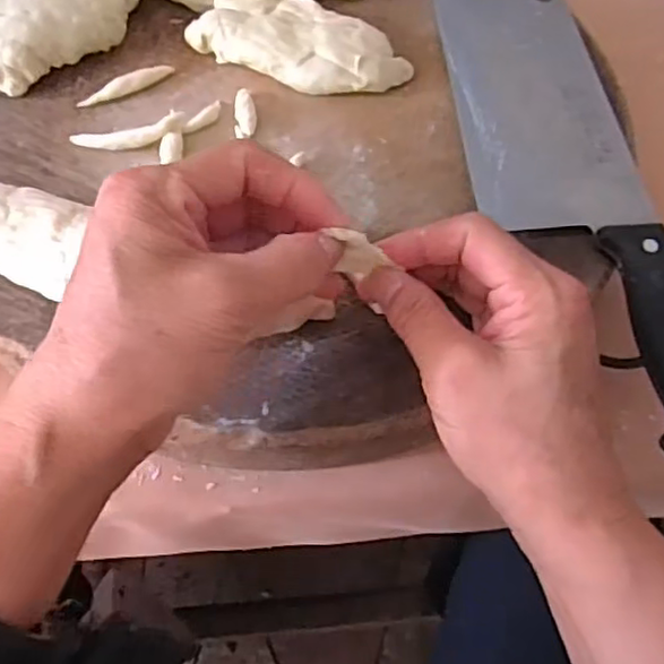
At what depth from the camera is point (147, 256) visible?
208mm

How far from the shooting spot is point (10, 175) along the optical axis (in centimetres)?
33.5

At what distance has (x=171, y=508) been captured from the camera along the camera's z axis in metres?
0.309

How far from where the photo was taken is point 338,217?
0.243m

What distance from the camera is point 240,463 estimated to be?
300 mm

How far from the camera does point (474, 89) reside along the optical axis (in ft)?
1.203

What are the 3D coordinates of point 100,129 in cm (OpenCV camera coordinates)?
(-11.4, -9.9, 34.7)

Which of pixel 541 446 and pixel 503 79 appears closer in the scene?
pixel 541 446

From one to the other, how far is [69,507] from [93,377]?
40mm

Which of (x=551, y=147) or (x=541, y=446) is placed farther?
(x=551, y=147)

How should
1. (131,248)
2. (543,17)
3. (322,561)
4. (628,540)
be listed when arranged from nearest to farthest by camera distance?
(131,248) → (628,540) → (543,17) → (322,561)

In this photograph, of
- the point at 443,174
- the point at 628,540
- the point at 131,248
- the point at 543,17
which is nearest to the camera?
the point at 131,248

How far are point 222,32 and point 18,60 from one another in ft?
0.329

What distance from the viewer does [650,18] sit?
0.467 meters

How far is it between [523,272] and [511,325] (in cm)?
1.8

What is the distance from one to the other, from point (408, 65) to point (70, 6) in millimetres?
173

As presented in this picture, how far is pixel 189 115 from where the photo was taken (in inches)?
13.77

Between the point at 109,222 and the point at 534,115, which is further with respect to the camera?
the point at 534,115

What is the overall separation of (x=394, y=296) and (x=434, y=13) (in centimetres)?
21.9

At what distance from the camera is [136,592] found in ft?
0.842

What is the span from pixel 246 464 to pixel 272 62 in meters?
0.201

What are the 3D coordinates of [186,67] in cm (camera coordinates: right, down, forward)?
(-7.7, -14.0, 37.3)

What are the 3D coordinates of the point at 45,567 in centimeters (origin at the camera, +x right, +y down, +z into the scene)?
(-8.4, 6.9, 21.5)
